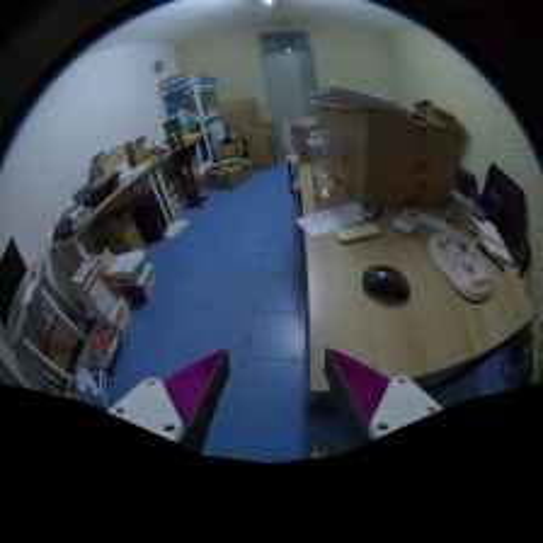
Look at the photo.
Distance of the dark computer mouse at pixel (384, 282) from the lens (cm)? 36.3 centimetres
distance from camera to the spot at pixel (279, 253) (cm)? 161.3 centimetres
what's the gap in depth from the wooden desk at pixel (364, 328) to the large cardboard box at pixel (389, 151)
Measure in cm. 12.0 centimetres
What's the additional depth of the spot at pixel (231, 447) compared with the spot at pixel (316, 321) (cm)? 36.5 centimetres
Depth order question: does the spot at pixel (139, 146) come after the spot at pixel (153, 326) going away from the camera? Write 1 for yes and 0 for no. 1
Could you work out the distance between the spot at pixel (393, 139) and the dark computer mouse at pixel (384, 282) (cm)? 40.5 centimetres
